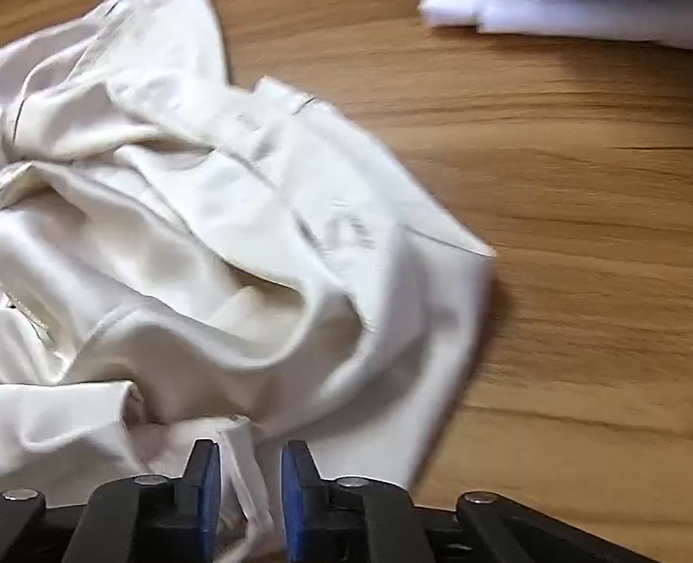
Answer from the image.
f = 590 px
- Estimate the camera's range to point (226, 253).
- 0.23 meters
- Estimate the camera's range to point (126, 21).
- 0.35 meters
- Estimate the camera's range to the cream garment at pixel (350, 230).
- 0.21 meters
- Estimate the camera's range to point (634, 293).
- 0.22 meters
